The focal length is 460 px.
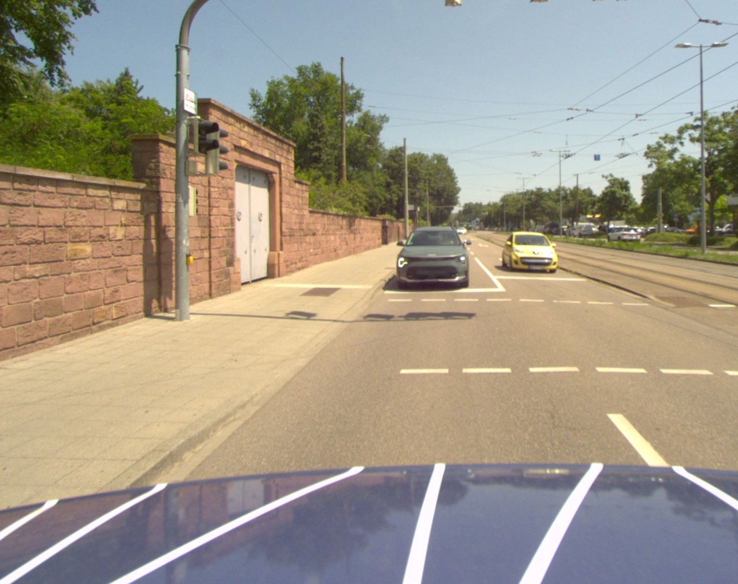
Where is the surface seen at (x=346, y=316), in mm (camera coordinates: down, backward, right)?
(425, -9064, -346)

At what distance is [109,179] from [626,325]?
945 centimetres

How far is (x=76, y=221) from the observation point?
6.62 m

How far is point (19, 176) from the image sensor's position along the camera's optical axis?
6.75m

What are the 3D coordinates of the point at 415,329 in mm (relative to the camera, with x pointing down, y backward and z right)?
(584, -7671, 814)

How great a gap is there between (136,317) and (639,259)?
21585 mm

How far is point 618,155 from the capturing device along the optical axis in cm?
2323

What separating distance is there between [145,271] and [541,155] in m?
21.5

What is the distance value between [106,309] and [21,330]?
1.29 metres

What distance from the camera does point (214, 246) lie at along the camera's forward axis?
389 inches

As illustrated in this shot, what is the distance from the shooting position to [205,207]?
9509mm

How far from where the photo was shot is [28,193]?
5.95 meters

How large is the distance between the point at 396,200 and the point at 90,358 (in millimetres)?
55808

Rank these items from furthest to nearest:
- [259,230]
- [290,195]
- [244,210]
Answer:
[290,195], [259,230], [244,210]

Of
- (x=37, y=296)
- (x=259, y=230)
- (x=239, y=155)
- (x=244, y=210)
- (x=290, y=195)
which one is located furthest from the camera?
(x=290, y=195)

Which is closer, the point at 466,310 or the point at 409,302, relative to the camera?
the point at 466,310

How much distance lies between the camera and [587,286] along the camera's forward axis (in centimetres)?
1243

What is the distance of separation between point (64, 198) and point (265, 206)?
6738 millimetres

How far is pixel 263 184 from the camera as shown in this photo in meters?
12.8

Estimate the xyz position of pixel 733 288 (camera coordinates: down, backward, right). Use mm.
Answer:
(-39, -11145, 9774)

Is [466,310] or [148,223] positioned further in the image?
[466,310]

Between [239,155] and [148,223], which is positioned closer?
[148,223]

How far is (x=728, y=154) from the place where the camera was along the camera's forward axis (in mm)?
29602
